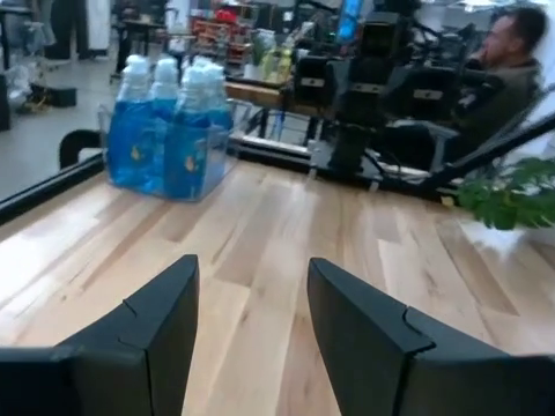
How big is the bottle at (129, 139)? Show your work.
Real size ~ 17.7 cm
Opposite edges: (126, 186), (137, 56)
Size in pixels = sqrt((137 - 126)**2 + (186 - 56)**2) = 130 px
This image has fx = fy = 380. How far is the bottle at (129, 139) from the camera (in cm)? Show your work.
Depth = focal length * real size / size in pixels = 380 * 17.7 / 130 = 51.7 cm
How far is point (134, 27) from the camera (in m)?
5.084
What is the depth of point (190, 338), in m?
0.087
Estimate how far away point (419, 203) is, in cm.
62.1
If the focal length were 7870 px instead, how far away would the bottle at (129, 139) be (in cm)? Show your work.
Depth = focal length * real size / size in pixels = 7870 * 17.7 / 130 = 1071.5 cm
